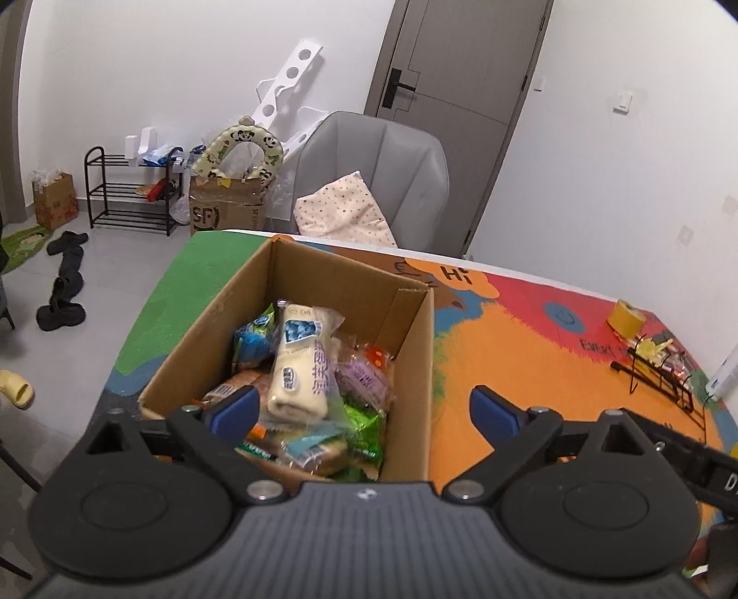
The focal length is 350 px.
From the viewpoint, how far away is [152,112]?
1.476 metres

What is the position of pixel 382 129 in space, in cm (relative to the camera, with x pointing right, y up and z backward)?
(5.3, 58.2, -101.8)

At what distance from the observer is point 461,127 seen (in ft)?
5.769

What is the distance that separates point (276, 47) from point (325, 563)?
6.583 feet

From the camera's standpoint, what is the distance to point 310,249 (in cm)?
30.8

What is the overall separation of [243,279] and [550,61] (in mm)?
2074

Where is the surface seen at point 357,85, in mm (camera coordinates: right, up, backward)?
(-44, 1203, -1577)

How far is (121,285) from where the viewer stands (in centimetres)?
137.0

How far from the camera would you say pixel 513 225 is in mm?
1727

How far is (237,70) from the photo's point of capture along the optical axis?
4.700 ft

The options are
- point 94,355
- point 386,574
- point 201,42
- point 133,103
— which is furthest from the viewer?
point 133,103

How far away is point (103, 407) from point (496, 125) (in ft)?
7.145

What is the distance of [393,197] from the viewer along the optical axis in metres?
1.075

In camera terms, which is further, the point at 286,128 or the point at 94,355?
the point at 286,128

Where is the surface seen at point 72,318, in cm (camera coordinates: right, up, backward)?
(-126.7, -4.7, -108.4)

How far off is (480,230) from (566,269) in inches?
35.04

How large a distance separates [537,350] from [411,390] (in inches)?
11.70

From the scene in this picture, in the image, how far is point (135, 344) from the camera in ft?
0.958

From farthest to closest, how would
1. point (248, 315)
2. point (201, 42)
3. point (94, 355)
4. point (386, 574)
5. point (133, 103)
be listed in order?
point (133, 103) → point (201, 42) → point (94, 355) → point (248, 315) → point (386, 574)

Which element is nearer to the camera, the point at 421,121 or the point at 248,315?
the point at 248,315

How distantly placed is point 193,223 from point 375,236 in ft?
3.698

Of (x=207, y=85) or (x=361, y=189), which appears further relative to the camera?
(x=207, y=85)

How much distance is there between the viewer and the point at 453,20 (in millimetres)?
1347
